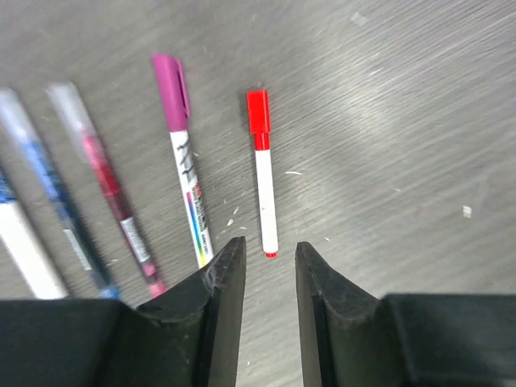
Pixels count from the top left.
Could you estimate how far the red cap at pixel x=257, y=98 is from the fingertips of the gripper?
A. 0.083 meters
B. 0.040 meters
A
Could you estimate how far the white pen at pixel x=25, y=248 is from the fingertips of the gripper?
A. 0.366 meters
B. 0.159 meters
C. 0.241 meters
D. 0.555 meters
B
